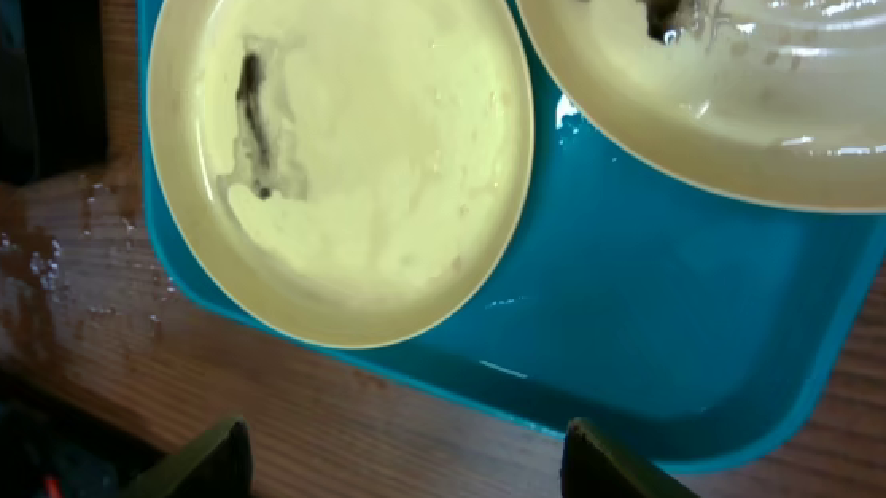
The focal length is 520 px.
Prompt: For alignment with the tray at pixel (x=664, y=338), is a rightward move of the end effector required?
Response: Yes

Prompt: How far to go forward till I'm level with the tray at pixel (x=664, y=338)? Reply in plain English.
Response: Approx. 9.1 centimetres.

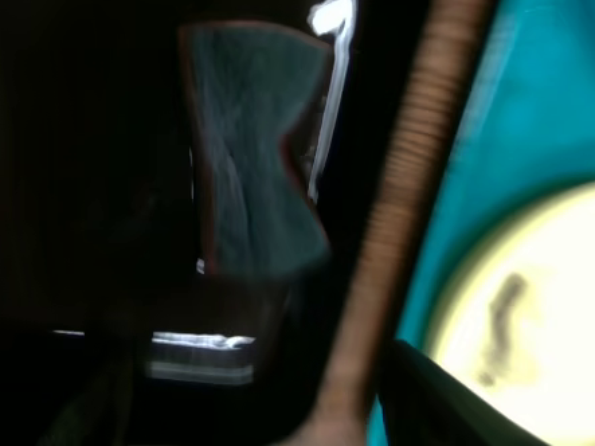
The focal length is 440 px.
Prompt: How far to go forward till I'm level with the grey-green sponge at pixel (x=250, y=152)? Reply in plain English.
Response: Approx. 9.4 centimetres.

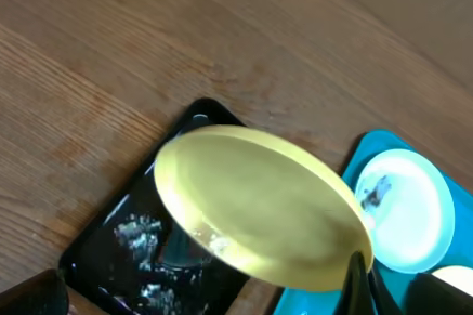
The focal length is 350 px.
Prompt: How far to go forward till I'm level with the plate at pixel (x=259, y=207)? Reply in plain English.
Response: Approx. 17.3 centimetres.

